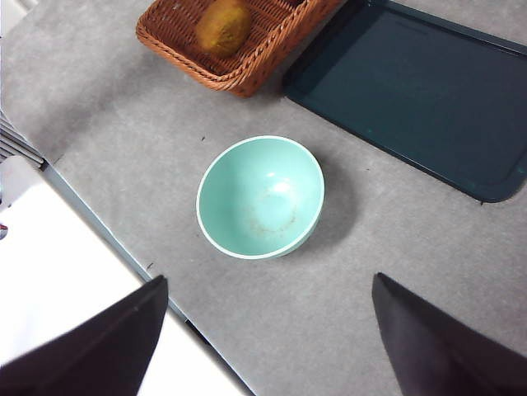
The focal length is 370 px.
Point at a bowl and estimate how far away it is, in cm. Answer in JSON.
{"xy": [261, 197], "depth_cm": 38.8}
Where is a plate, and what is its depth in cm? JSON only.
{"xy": [420, 91], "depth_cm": 38.3}
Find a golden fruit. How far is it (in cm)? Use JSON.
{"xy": [223, 25], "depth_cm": 44.2}
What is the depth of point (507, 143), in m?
0.338
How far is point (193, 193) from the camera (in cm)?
42.1
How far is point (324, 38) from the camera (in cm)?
44.7
